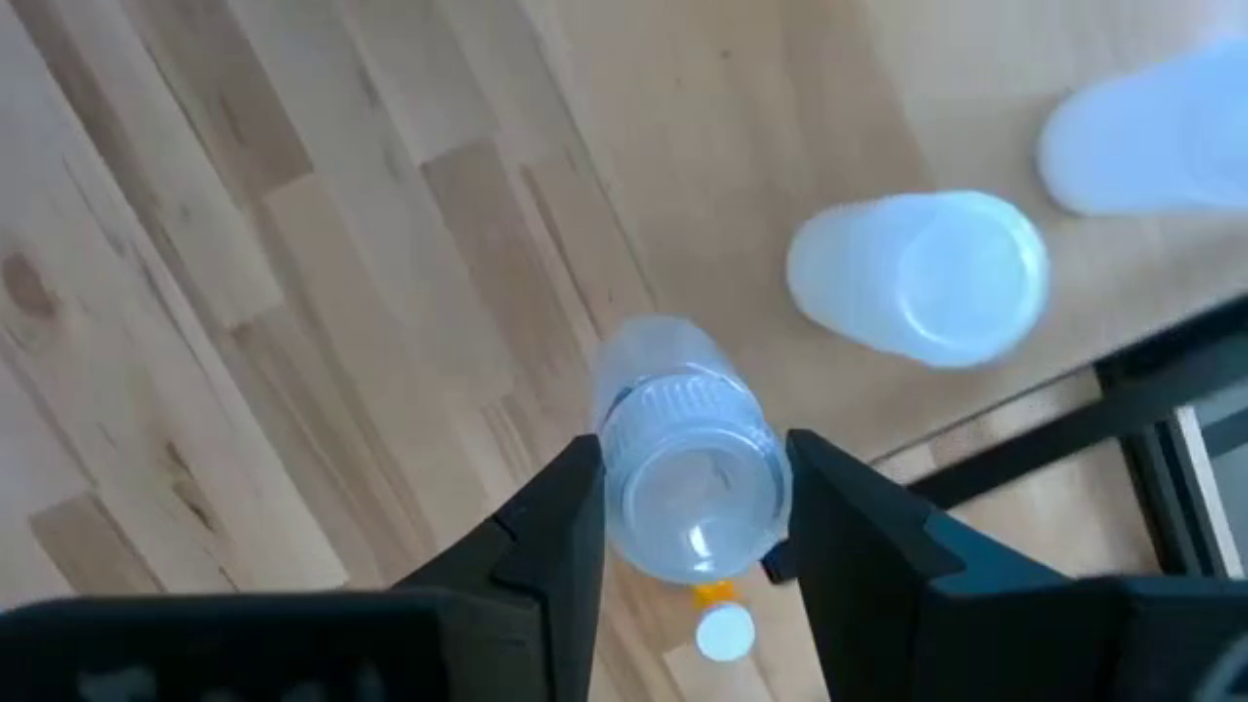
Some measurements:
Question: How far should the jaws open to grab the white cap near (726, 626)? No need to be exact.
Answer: 26 mm.

